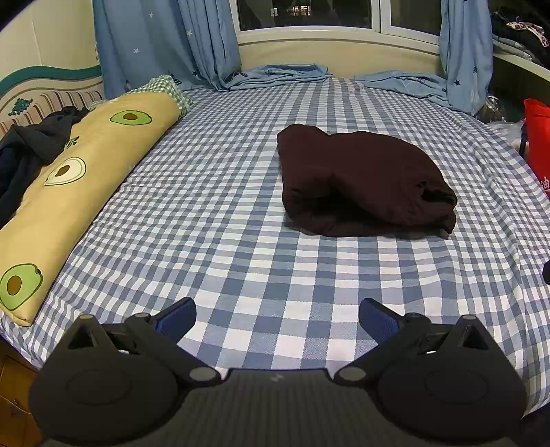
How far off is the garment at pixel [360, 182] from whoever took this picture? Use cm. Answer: Roughly 37.4cm.
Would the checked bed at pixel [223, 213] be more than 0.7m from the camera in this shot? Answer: No.
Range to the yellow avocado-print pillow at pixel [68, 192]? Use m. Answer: Its depth is about 0.453m.
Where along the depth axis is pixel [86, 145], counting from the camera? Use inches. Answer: Maybe 20.9in.
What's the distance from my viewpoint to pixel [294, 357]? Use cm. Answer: Around 28.7cm.
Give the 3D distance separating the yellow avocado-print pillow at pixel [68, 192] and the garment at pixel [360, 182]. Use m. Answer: About 0.635m.
